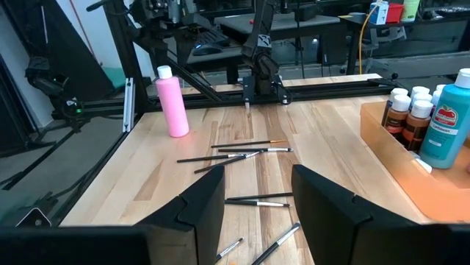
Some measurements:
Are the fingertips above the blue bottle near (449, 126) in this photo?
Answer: No.
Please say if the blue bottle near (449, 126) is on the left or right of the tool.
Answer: I'm going with right.
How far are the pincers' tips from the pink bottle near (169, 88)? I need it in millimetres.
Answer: My estimate: 442 mm.
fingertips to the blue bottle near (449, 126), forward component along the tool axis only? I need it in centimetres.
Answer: About 25.2 cm along the axis.
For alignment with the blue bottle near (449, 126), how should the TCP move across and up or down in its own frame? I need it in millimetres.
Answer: It's 317 mm to the right and 65 mm down in the gripper's frame.
